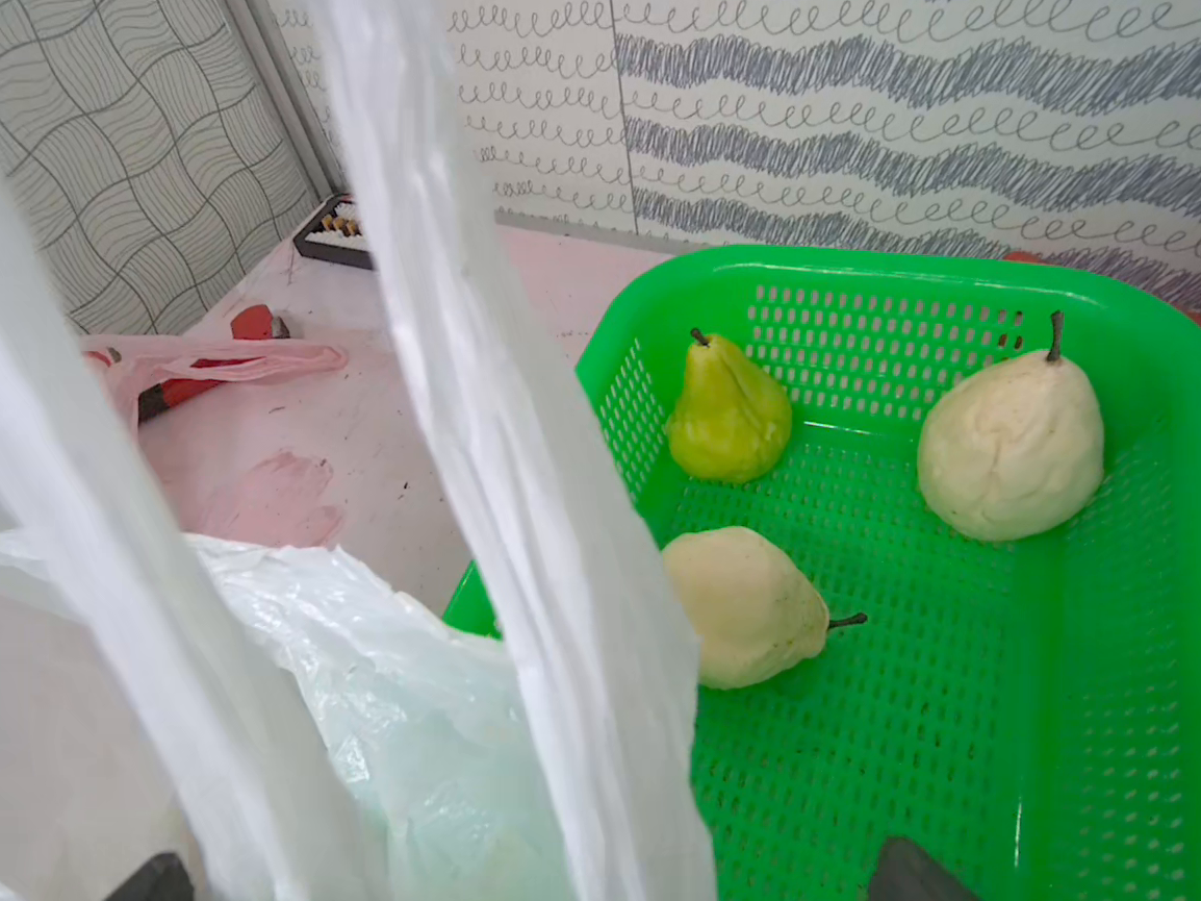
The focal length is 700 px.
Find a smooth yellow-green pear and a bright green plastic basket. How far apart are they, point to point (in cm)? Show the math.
Smooth yellow-green pear: at (734, 411), depth ≈ 37.2 cm
Bright green plastic basket: at (1040, 716), depth ≈ 30.0 cm
Gap in the image plane ≈ 16.9 cm
Depth gap = 37.2 − 30.0 = 7.2 cm
Straight-line distance = √(gap in the image plane² + depth gap²) = √(16.9² + 7.2²) = 18.4 cm
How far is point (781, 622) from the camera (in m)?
0.303
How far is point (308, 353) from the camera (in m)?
0.577
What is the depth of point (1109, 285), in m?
0.317
